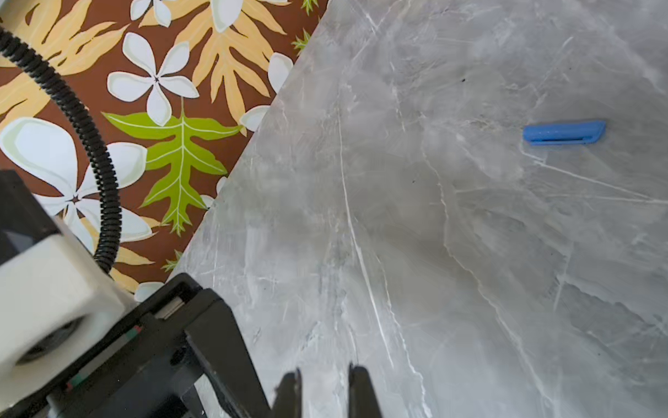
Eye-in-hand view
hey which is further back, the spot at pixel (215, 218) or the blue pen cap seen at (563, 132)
The spot at pixel (215, 218).
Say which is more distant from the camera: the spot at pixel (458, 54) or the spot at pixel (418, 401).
The spot at pixel (458, 54).
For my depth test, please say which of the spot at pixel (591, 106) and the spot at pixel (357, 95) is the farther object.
The spot at pixel (357, 95).
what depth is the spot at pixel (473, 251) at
0.338 meters.
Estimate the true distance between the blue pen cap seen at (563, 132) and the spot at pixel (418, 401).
0.239 meters.
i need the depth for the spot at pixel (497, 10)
0.426 meters.
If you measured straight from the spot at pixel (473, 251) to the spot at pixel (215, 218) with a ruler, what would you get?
0.462 meters.
